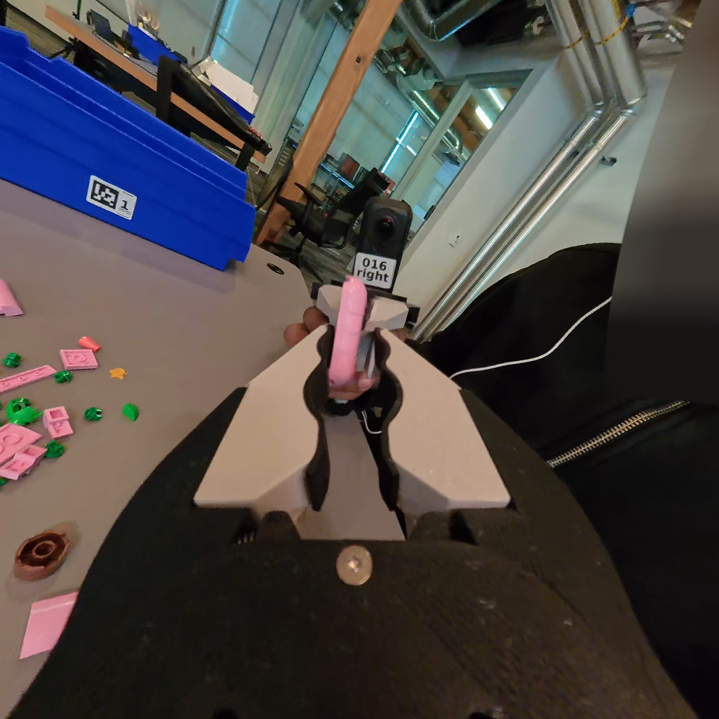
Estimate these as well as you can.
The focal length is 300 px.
- what is distance between the white printed label near column 372, row 270 and the coded sticker near column 111, row 197
- 12.0 inches.
- what is distance between the point at column 268, row 291 and the blue bin near column 155, row 155
- 7.9 inches.
- what is distance between the point at column 322, row 233 and the point at column 521, row 424
- 88.4 inches.
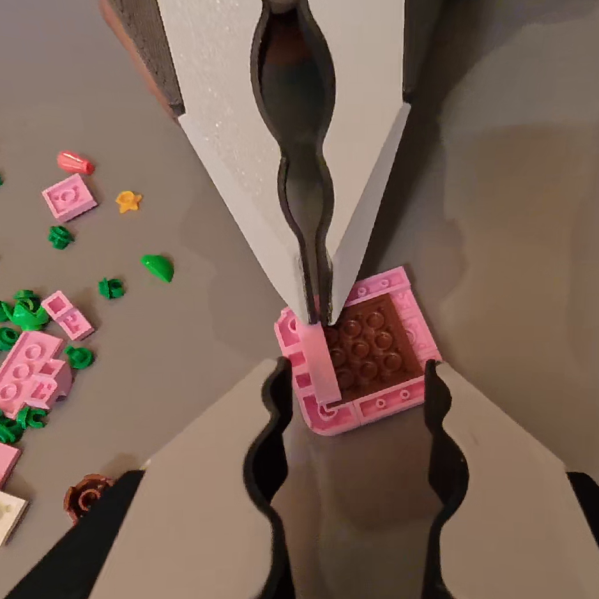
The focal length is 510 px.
- what is distance between the table near column 550, row 203 and the brown studded plate near column 368, row 346
- 3.6 inches.
- what is distance between the point at column 421, row 135 and the thin pink tile near column 323, row 359
- 4.3 inches.
- what is distance between the point at column 93, row 275 and the point at column 42, row 228
- 1.3 inches.
